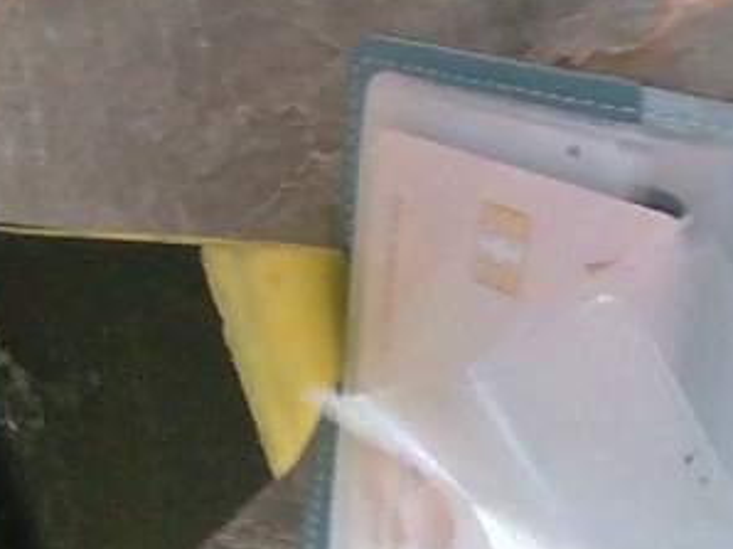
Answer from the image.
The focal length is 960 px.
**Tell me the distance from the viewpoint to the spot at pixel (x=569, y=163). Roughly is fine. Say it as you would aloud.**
Thirteen centimetres.

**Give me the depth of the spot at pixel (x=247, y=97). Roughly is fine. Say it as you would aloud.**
Nineteen centimetres.

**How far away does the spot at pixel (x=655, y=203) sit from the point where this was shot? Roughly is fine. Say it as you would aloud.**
Twelve centimetres.

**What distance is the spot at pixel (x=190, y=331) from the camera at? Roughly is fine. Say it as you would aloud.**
Fourteen centimetres.

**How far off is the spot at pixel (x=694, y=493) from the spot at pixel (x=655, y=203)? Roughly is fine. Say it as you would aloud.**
Four centimetres.

